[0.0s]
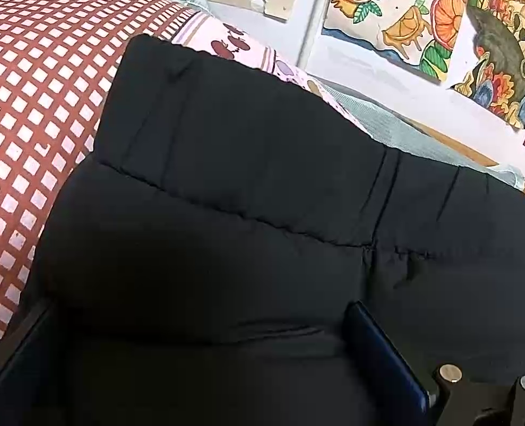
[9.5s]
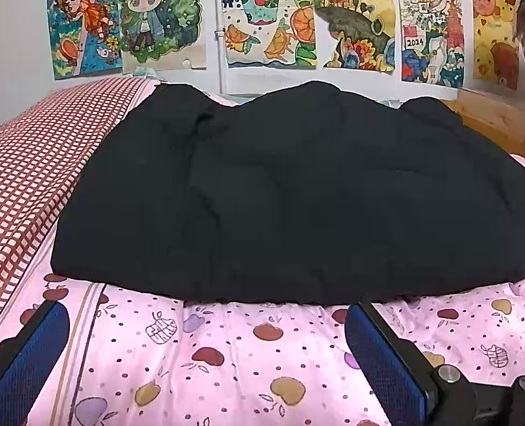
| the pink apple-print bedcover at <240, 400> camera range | 6.4 in |
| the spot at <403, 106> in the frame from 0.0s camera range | 23.0 in |
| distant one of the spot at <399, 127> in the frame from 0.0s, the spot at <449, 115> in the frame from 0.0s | the spot at <449, 115> in the frame from 0.0s |
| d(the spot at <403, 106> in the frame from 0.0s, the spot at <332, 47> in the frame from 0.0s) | 7.1 in |
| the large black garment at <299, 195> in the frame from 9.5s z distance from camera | 9.5 in |
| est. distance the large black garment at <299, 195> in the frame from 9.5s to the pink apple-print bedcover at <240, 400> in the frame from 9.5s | 5.7 in |
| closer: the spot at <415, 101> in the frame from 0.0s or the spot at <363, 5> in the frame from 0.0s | the spot at <363, 5> in the frame from 0.0s |
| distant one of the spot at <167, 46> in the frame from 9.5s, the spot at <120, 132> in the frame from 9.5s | the spot at <167, 46> in the frame from 9.5s |
